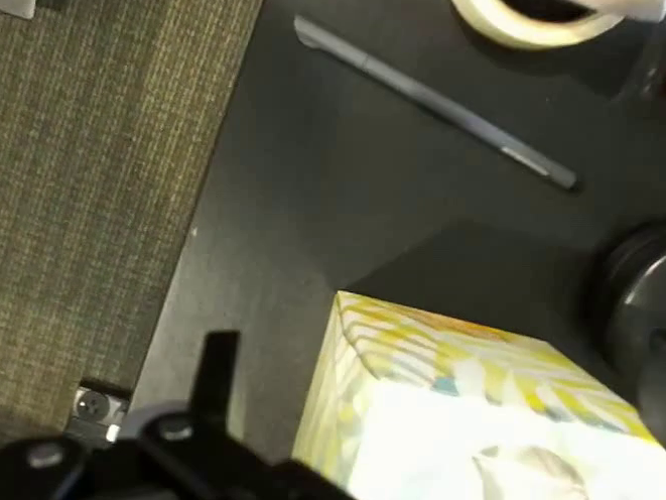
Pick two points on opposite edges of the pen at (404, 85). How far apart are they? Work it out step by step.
Physical size ≈ 15.4 cm
Endpoints: (293, 24), (576, 181)
Size in pixels = √((576 − 293)² + (181 − 24)²) = 324 px
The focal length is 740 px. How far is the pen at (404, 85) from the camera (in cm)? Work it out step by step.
Depth = focal length × physical size / size in pixels = 740 × 15.4 / 324 = 35.2 cm
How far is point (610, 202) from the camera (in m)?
0.366
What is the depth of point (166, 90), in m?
1.052
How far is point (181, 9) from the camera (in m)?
1.030
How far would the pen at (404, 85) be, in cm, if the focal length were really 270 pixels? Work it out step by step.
Depth = focal length × physical size / size in pixels = 270 × 15.4 / 324 = 12.8 cm
